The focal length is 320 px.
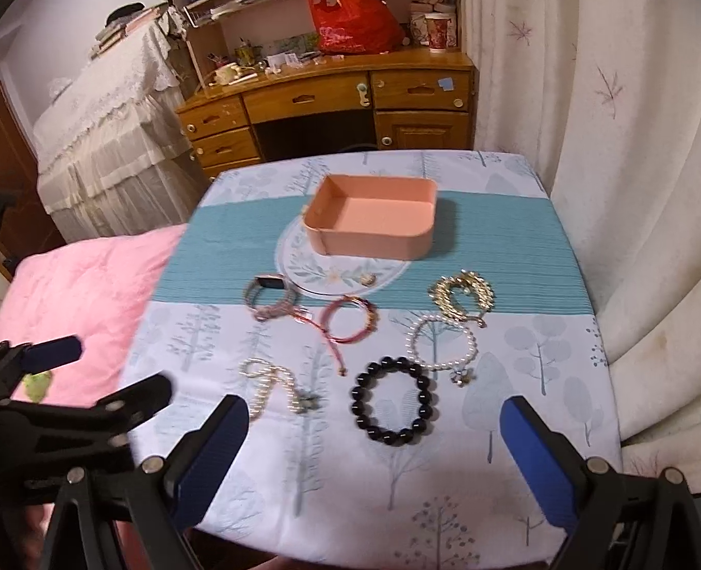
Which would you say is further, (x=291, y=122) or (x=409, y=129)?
(x=291, y=122)

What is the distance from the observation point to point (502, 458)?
243mm

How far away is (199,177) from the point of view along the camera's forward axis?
54.99 inches

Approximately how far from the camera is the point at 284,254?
456mm

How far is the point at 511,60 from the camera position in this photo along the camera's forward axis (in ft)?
1.669

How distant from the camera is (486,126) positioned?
2.309 ft

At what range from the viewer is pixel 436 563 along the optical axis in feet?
0.634

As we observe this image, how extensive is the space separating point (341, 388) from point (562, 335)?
26.2cm

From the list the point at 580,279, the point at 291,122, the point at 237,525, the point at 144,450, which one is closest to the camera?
the point at 237,525

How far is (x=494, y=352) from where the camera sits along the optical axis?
1.020 feet

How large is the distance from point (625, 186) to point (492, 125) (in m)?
0.524

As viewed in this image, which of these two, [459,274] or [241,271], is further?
[241,271]

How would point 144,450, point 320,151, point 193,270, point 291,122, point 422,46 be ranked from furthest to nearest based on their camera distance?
1. point 320,151
2. point 291,122
3. point 422,46
4. point 193,270
5. point 144,450

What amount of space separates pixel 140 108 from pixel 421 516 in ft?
5.376

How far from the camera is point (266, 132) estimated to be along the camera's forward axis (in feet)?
3.975

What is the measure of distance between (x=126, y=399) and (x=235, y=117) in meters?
1.272

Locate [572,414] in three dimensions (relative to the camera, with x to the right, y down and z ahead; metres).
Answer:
(0.230, 0.132, 0.248)

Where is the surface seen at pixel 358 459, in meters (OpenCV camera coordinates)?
(0.006, 0.167, 0.271)

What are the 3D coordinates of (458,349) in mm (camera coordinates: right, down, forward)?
(116, 69, 322)

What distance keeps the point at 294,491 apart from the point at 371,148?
147.5 centimetres

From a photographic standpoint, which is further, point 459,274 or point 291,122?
point 291,122

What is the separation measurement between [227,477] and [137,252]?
0.762m

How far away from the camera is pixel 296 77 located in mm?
935
